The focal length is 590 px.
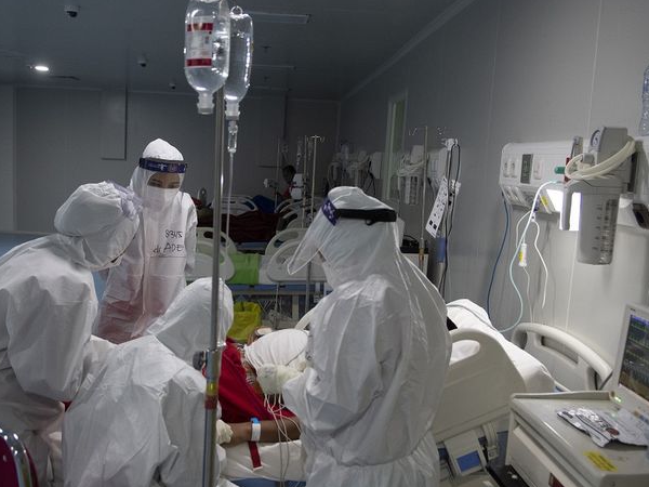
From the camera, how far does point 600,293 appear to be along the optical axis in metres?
2.18

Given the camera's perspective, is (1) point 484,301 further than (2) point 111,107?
No

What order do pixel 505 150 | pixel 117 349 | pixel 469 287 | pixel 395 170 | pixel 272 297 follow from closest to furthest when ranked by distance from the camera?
1. pixel 117 349
2. pixel 505 150
3. pixel 469 287
4. pixel 272 297
5. pixel 395 170

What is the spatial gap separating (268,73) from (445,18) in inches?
144

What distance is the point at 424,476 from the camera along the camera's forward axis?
6.19ft

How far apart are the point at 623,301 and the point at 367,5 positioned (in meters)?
2.85

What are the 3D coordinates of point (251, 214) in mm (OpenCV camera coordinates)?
(-805, -316, 6430)

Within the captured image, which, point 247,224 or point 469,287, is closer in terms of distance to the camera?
point 469,287

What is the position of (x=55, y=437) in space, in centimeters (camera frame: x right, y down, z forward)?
(-102, 74, 221)

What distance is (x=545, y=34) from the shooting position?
2715mm

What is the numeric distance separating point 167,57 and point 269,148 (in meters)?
3.80

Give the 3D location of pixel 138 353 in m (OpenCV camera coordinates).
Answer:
(-0.59, 0.35, 1.84)

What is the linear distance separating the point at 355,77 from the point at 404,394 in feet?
20.4

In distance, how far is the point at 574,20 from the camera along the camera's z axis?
246cm

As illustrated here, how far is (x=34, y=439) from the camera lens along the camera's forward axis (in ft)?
6.71

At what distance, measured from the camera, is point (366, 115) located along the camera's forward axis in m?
7.56

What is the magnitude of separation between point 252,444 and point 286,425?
15 cm

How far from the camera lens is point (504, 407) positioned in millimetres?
2272

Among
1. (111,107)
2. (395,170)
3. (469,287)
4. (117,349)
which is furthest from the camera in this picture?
(111,107)

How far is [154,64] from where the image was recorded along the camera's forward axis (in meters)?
7.12

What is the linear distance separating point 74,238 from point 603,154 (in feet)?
6.07

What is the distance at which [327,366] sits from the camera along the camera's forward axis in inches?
70.8
